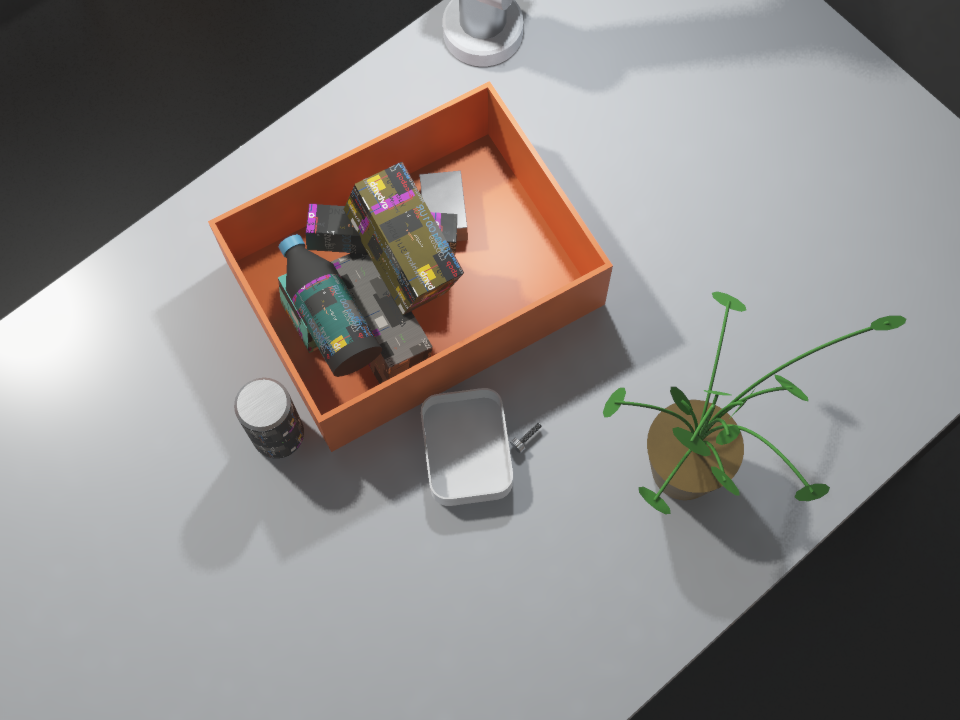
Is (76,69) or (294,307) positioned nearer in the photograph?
(294,307)

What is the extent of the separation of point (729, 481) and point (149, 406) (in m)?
0.734

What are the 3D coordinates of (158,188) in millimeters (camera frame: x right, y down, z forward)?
(-691, -369, 2776)

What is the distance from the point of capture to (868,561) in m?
2.475

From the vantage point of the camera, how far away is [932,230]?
1705mm

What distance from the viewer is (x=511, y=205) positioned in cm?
172.2

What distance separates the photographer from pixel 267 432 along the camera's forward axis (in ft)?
4.928

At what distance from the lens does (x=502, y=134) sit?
1.697 meters

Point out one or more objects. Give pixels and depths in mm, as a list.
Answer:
- bolt (525, 438): 1598 mm
- box (446, 197): 1684 mm

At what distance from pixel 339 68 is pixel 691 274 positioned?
1.432m

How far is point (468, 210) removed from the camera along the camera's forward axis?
5.644 feet

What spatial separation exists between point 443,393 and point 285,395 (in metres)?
0.204

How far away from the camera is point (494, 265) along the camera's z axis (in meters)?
1.692

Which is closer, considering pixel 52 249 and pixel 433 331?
pixel 433 331

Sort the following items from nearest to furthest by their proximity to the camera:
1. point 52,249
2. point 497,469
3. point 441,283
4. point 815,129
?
1. point 441,283
2. point 497,469
3. point 815,129
4. point 52,249

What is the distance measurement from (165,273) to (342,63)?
1309 mm

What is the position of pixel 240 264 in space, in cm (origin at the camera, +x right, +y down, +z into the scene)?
(-31.5, -12.6, 169.6)

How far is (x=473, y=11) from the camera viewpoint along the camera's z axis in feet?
5.646
